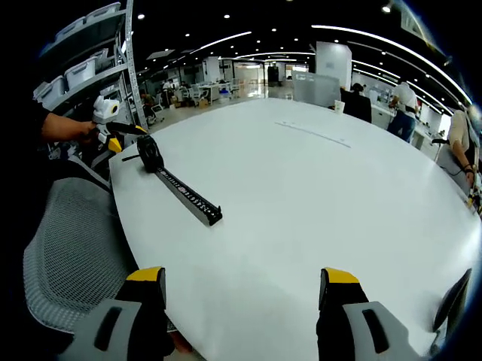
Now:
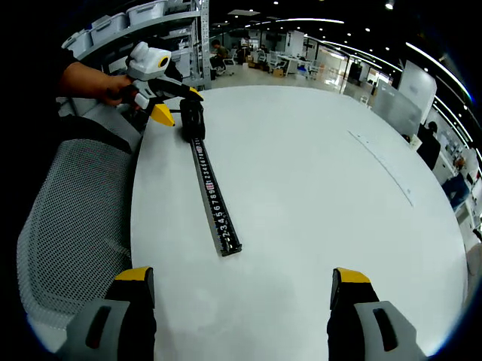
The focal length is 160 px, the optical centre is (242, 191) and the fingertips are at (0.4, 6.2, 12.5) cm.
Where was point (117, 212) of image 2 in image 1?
[109, 234]
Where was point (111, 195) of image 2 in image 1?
[101, 222]
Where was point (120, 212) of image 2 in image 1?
[111, 234]
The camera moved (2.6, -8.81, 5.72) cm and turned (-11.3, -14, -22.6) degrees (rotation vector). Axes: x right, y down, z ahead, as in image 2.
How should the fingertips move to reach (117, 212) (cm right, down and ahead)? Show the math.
Same point in image 1: (109, 234)
Lens distortion: too large to triangulate
Estimated depth ~ 20.8 cm
Right of the camera ~ -21.3 cm
Down from the camera ~ 3.6 cm
Offset = (right, down, depth) - fingertips = (-21.3, 3.6, 20.8) - (0.4, 6.2, 12.5) = (-21.7, -2.6, 8.3) cm
Would closing now pinch that exact spot? no
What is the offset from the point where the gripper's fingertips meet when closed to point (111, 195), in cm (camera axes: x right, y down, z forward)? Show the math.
Same point in image 1: (101, 222)
Lens distortion: too large to triangulate
Estimated depth ~ 21.0 cm
Right of the camera ~ -22.8 cm
Down from the camera ~ 0.8 cm
Offset = (right, down, depth) - fingertips = (-22.8, 0.8, 21.0) - (0.4, 6.2, 12.5) = (-23.2, -5.4, 8.5) cm
Would closing now pinch that exact spot? no
